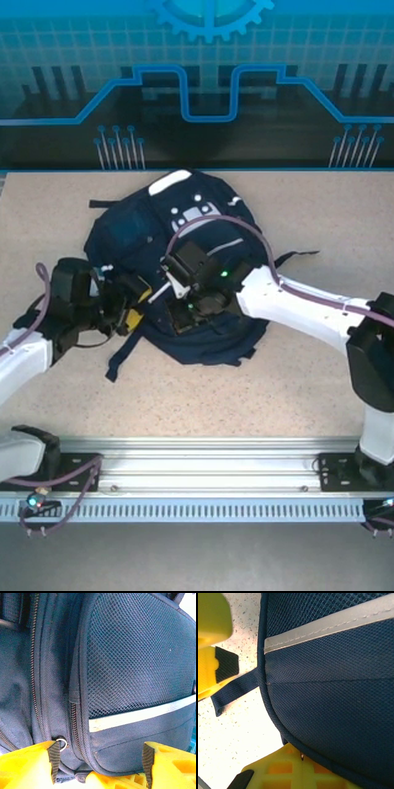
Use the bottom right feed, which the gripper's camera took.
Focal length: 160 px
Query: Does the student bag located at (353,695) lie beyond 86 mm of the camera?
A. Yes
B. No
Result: B. No
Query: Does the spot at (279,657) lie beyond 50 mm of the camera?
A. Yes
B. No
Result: A. Yes
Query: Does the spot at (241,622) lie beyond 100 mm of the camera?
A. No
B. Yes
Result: B. Yes
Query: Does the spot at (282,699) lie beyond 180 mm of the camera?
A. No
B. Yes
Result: A. No
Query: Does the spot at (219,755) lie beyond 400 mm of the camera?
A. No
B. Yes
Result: A. No
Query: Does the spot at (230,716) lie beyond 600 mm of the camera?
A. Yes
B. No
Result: B. No
